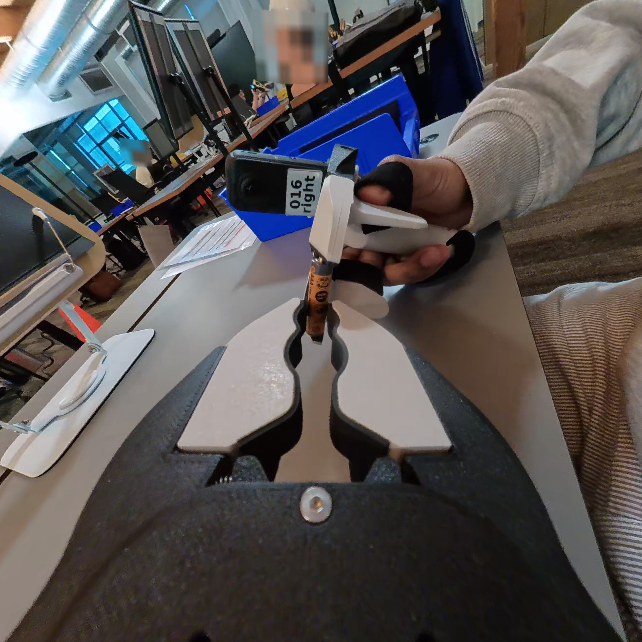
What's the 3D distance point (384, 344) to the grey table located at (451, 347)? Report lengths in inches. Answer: Straight line: 4.8 inches.
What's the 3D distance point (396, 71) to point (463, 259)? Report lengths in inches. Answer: Straight line: 79.0 inches.
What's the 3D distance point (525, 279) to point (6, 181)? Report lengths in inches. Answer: Straight line: 54.8 inches.
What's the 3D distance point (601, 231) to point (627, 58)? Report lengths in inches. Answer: Straight line: 48.5 inches.
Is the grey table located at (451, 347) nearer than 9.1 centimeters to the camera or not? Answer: No.
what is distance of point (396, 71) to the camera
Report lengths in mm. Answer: 1597 millimeters, roughly.
